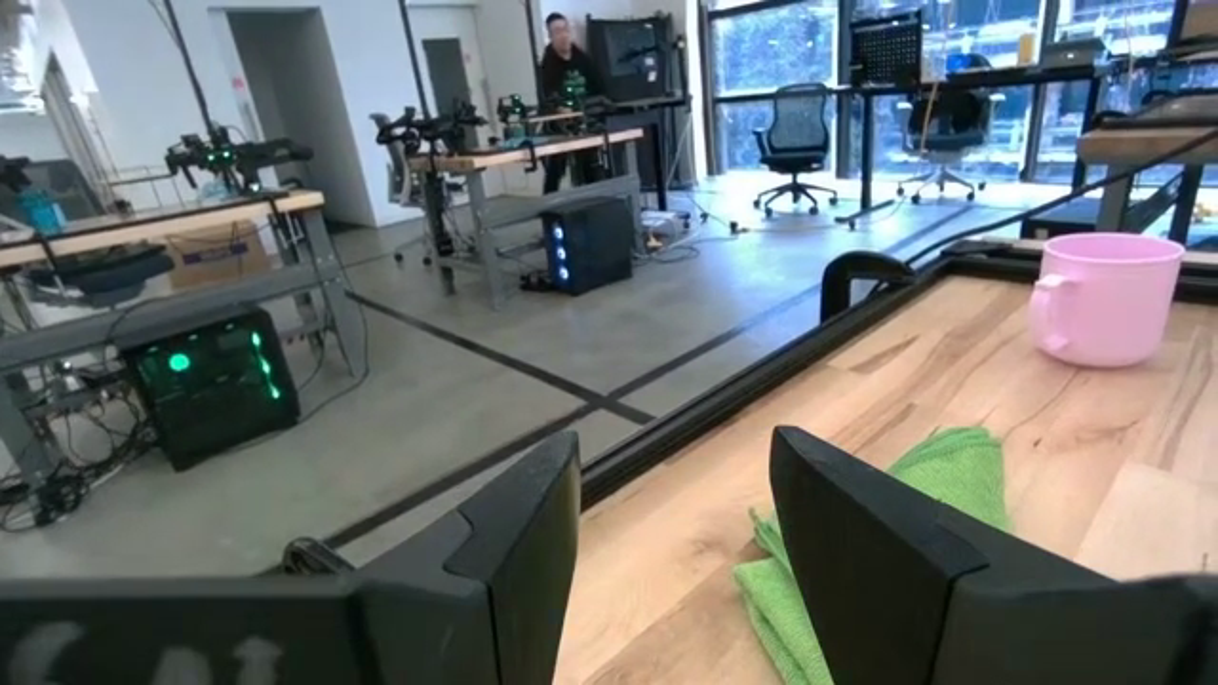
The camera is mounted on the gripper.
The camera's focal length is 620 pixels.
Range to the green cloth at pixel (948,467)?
approx. 32.6 centimeters
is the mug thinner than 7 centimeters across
no
